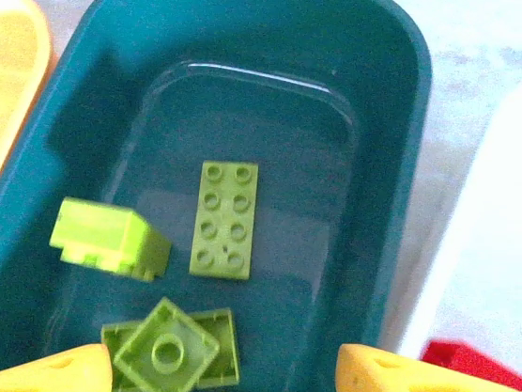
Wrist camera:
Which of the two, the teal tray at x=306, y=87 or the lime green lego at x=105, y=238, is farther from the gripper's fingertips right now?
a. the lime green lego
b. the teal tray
b.
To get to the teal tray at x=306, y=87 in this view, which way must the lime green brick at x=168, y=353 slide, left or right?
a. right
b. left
a.
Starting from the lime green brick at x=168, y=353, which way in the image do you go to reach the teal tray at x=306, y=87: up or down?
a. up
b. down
a.
